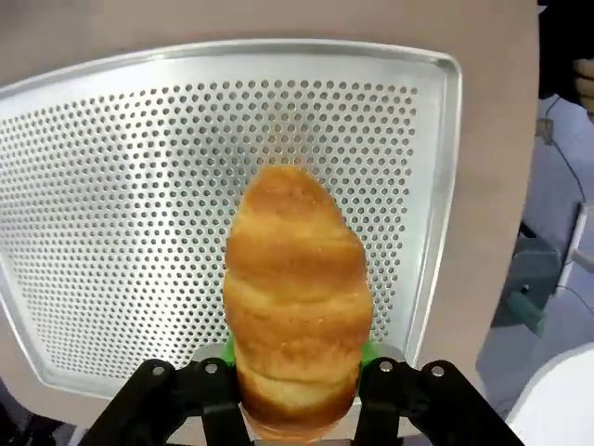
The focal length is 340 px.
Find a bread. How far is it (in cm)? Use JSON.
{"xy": [298, 297], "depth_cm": 9.1}
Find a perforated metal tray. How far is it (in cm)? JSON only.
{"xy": [131, 153], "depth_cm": 20.7}
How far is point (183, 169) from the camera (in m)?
0.213
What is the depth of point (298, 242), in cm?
9.2
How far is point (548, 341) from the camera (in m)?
1.532
